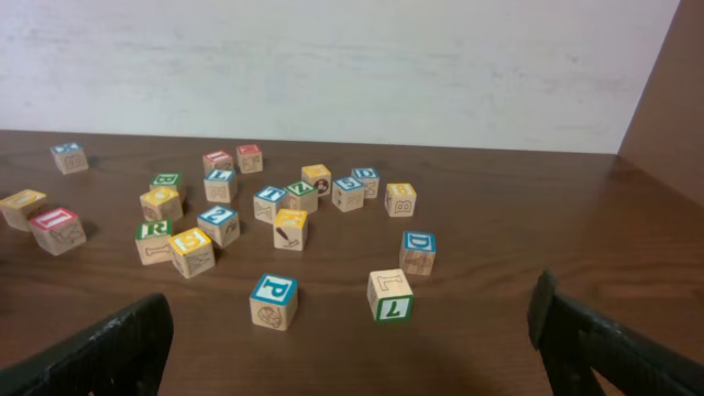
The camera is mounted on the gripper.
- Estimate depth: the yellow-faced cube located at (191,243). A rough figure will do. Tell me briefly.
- Looks like 32 centimeters.
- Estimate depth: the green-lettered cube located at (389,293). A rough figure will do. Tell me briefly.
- Looks like 29 centimeters.
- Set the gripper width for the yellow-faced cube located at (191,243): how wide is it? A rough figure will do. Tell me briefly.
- Around 4 centimeters, I'd say.
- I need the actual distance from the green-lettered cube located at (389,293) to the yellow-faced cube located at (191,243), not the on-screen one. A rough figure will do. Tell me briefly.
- Close to 18 centimeters.
